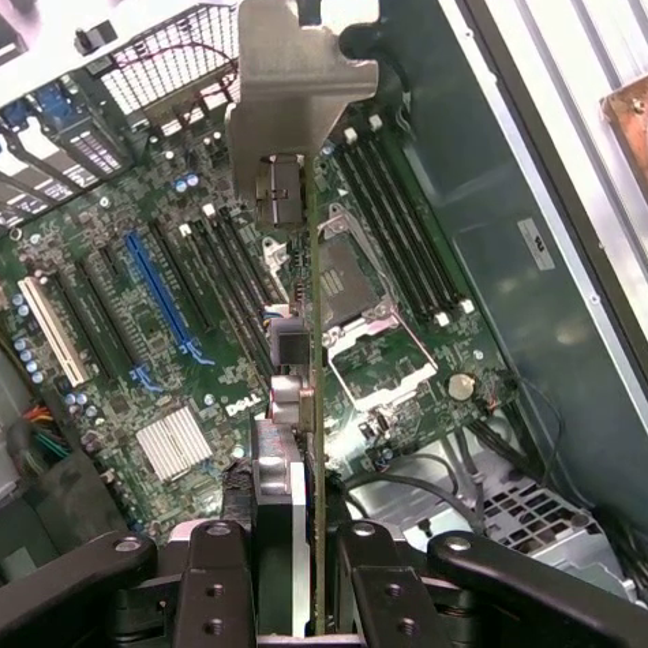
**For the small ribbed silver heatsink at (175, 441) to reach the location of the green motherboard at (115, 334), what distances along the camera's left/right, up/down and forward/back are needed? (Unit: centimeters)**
Left by 4.4 centimeters; up by 7.9 centimeters; back by 0.1 centimeters.

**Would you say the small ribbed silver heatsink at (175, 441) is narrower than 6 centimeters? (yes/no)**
Yes.

